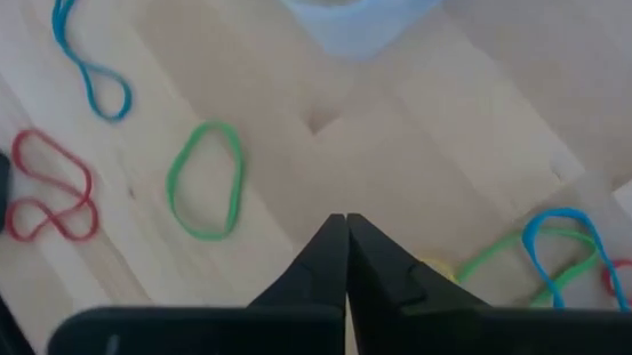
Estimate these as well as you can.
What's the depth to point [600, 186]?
The camera is 17.9 centimeters from point [600, 186].
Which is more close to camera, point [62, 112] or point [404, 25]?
That would be point [404, 25].
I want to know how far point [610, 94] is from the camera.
17.9 centimeters or so.
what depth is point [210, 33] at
About 21.7 centimeters.
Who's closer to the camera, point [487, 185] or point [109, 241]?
It's point [487, 185].
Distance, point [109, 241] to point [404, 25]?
I get 21.5 centimeters.
